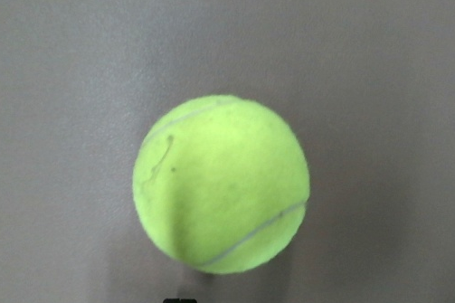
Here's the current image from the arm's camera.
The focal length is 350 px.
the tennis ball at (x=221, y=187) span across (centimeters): 6
